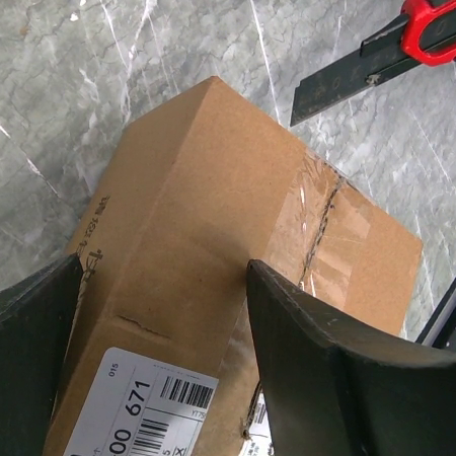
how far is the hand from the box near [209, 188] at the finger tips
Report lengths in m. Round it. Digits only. 0.03
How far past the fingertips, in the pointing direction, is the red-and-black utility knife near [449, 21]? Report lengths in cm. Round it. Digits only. 6
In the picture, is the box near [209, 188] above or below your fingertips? above
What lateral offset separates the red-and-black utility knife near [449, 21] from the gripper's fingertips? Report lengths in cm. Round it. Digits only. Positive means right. 10
